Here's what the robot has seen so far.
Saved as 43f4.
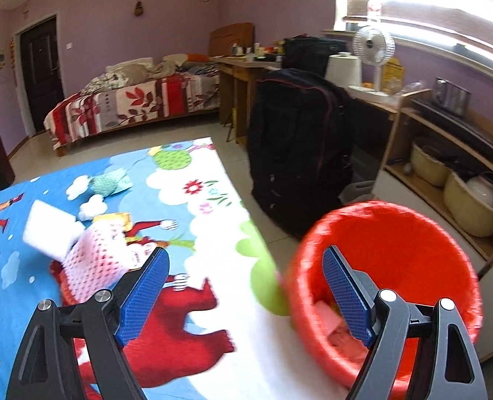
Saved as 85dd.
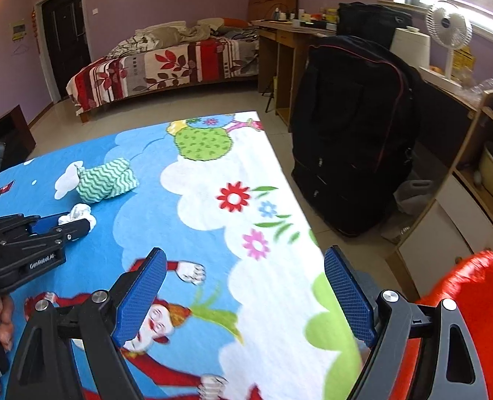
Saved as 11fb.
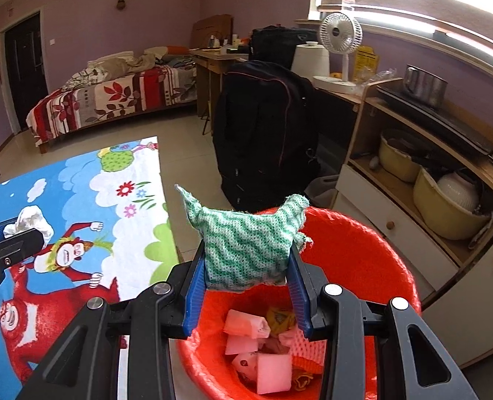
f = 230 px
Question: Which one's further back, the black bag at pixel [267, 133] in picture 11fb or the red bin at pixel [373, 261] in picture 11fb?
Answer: It's the black bag.

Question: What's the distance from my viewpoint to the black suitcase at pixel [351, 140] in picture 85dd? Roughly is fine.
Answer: Roughly 0.66m.

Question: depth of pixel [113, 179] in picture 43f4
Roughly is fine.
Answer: Its depth is about 0.36m.

